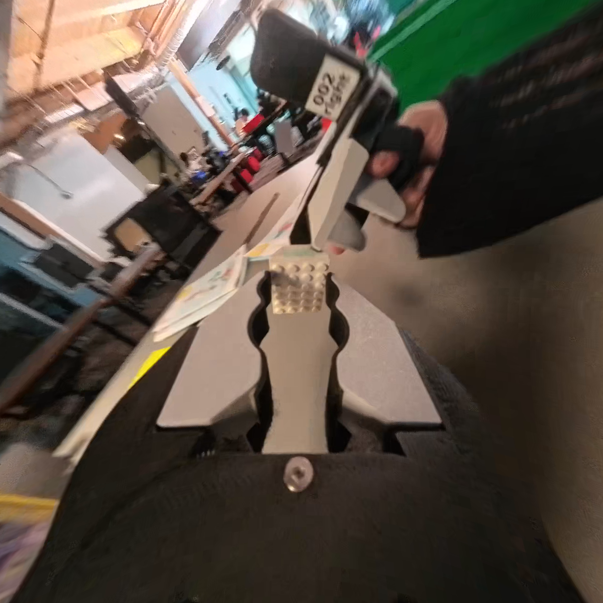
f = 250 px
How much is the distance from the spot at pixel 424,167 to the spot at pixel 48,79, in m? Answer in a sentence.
The distance from the spot at pixel 424,167 to the spot at pixel 48,79 is 6.49 metres.
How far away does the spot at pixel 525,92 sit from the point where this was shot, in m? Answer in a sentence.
The distance from the camera to the spot at pixel 525,92 is 0.16 metres.
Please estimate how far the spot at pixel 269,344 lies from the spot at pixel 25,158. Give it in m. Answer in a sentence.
The distance separating the spot at pixel 269,344 and the spot at pixel 25,158 is roughly 6.98 metres.
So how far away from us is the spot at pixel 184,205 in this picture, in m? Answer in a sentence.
The estimated depth of the spot at pixel 184,205 from the camera is 1.98 metres.
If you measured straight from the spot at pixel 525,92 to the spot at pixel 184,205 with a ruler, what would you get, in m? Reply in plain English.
Straight-line distance, the spot at pixel 525,92 to the spot at pixel 184,205: 2.19 metres.
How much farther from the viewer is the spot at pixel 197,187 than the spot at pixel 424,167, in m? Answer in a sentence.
The spot at pixel 197,187 is more remote from the camera than the spot at pixel 424,167 by 3.95 metres.
